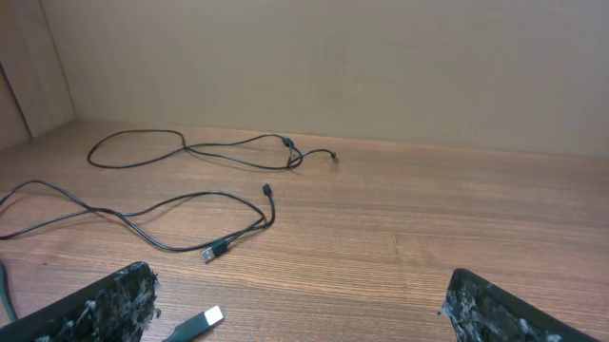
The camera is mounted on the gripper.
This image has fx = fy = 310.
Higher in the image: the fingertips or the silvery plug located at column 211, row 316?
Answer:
the fingertips
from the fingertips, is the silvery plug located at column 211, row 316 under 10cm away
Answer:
no
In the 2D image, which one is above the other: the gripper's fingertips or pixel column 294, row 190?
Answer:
pixel column 294, row 190
